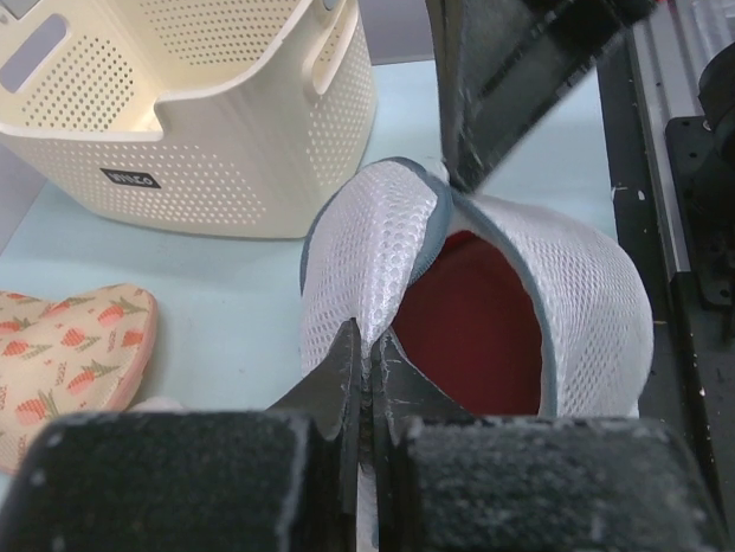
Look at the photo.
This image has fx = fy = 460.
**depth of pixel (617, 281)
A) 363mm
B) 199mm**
B)

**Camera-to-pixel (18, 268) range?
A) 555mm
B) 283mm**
A)

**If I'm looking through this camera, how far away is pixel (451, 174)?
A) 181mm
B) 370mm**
A)

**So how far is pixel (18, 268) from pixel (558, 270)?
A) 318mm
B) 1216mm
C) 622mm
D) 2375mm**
C)

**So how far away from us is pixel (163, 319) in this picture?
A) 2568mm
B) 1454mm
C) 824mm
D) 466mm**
D)

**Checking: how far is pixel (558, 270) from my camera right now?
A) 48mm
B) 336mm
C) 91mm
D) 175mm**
D)

